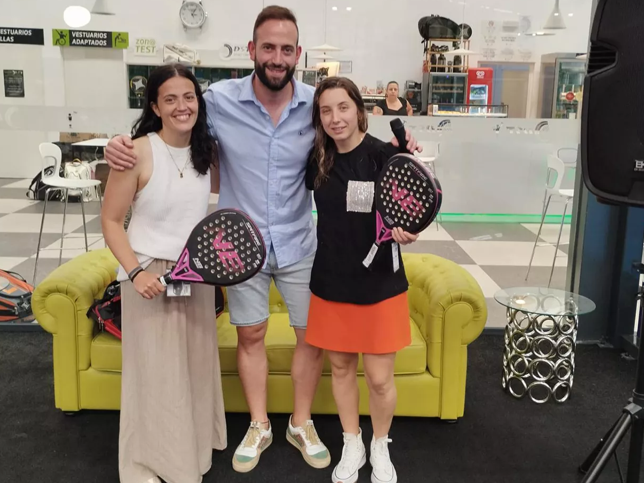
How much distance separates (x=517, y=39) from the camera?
4.18 m

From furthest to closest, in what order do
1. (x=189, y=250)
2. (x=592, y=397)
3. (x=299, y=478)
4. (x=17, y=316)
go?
(x=17, y=316)
(x=592, y=397)
(x=299, y=478)
(x=189, y=250)

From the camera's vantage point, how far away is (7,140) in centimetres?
365

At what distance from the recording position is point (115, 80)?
353cm

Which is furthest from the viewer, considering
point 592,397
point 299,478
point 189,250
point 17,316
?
point 17,316

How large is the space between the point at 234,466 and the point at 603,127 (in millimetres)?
1650

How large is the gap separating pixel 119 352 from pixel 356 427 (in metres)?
1.01

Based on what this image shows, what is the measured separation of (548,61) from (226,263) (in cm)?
308

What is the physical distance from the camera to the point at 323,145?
1.92 m

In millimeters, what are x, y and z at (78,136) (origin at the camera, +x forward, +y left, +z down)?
(3551, 1425, -617)

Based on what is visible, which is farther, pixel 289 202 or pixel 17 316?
pixel 17 316

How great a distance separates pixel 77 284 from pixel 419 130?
2191 millimetres

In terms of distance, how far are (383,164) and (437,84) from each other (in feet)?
7.52

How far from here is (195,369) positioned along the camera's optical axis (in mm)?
2042

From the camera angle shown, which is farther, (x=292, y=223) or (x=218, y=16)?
(x=218, y=16)

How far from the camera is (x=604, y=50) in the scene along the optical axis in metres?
1.51

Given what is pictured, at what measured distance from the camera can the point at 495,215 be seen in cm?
409

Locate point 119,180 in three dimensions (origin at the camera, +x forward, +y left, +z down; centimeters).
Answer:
(179, 60, -18)

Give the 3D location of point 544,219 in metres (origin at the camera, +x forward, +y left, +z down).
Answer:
(4.05, -1.52, -0.15)

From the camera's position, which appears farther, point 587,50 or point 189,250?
point 587,50

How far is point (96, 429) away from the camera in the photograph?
2.48 metres

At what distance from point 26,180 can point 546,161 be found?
3.34 metres

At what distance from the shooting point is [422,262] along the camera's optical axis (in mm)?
2843
